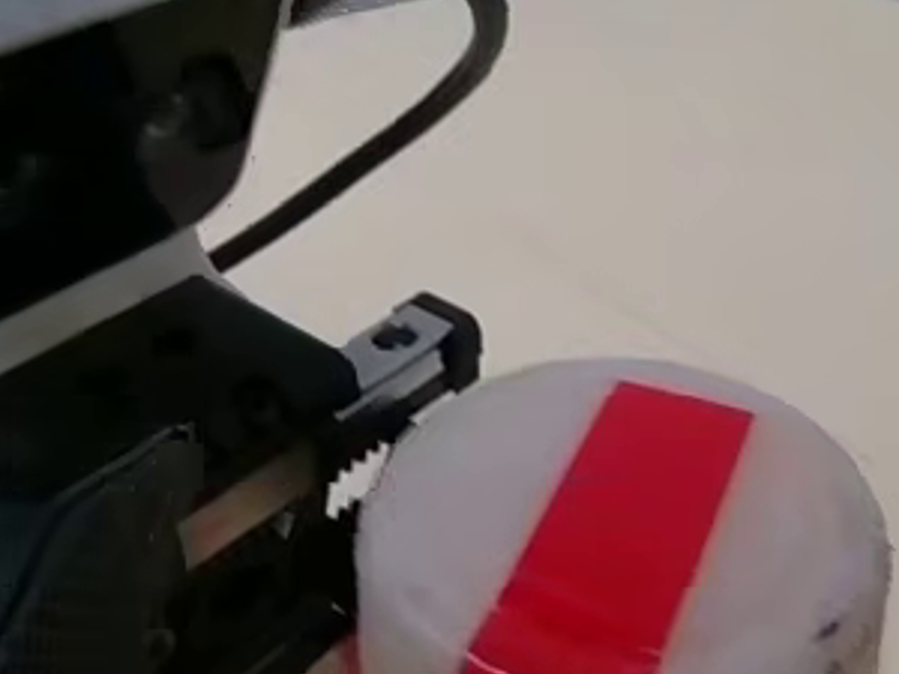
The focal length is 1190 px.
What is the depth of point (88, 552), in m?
0.08
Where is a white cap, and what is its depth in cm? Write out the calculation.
Pixel: (627, 558)
Edge pixels: (361, 630), (879, 630)
Size in pixels = 879 - 361 = 518 px
True size ~ 4.1 cm
Depth = focal length * true size / size in pixels = 1190 * 4.1 / 518 = 9.4 cm
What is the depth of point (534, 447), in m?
0.10
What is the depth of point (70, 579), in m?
0.08
